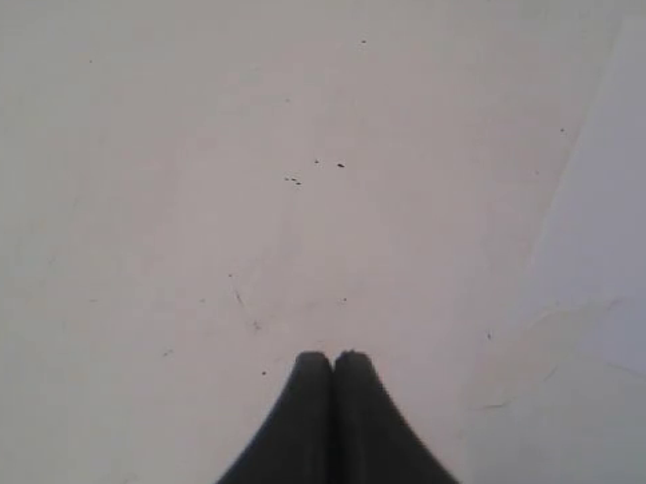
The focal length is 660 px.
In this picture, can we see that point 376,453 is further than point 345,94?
No

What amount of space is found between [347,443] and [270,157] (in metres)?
0.25

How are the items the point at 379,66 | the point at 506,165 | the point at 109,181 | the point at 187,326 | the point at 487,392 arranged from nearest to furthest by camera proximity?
the point at 487,392, the point at 187,326, the point at 506,165, the point at 109,181, the point at 379,66

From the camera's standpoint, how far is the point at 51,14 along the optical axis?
1.448 ft

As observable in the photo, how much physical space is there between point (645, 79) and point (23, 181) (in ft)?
1.05

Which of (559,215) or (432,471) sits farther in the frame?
(559,215)

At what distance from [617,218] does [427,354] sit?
0.10 meters

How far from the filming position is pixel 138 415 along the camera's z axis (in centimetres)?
24.6

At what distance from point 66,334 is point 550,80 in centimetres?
26.3

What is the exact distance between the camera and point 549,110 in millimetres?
328

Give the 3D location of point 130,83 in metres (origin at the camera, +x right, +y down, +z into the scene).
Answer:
(-0.112, -0.092, 0.381)

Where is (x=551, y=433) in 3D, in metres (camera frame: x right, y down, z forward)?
(0.077, 0.065, 0.226)

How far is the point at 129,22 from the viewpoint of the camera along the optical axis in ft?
1.39

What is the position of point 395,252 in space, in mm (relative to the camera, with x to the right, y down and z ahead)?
(31, 4, 282)

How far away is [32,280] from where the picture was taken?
0.965ft

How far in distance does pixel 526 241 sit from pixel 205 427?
15.0 centimetres

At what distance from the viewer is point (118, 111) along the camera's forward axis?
366 millimetres

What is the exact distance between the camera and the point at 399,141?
32.5cm

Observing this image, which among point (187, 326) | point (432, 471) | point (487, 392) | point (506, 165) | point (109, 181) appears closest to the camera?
point (432, 471)

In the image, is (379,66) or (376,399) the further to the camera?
(379,66)

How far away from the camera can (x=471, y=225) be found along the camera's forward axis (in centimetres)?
28.7

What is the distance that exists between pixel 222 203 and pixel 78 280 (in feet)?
0.24

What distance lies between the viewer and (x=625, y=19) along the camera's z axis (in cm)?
36.6
